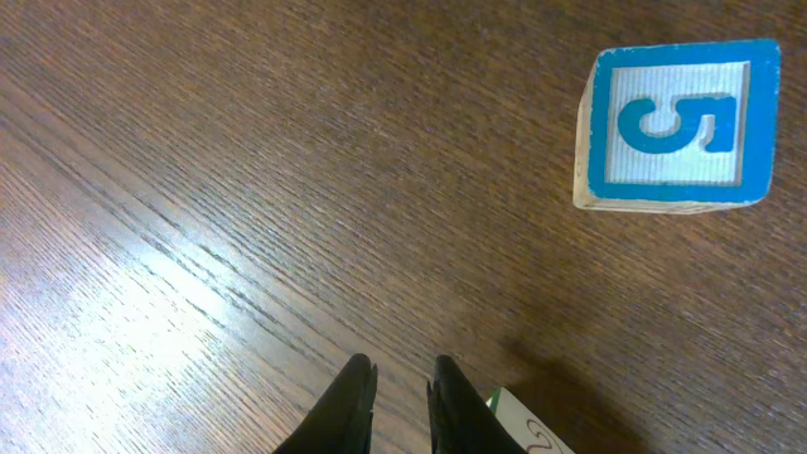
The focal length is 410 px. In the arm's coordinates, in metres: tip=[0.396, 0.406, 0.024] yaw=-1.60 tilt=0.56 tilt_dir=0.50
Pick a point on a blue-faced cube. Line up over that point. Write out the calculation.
Blue-faced cube: at (676, 114)
Going straight down, the gripper lands at: (428, 346)
Offset right in the image ≈ 0.056 m
Offset up in the image ≈ 0.056 m
Image right, in the arm's axes = (cos(yaw), sin(yaw)) = (cos(-1.60), sin(-1.60)) = (-0.029, -1.000)
Image up, in the arm's axes = (-sin(yaw), cos(yaw)) = (1.000, -0.029)
Move = offset right × image right + offset up × image up = 0.056 × (-0.029, -1.000) + 0.056 × (1.000, -0.029) = (0.054, -0.058) m
Goal = tip + move = (0.396, 0.406) + (0.054, -0.058) = (0.450, 0.348) m
Distance to move = √(0.054² + (-0.058)²) = 0.079 m
Lined up to begin with (within 0.02 m)? 0.079 ≥ 0.02, so no
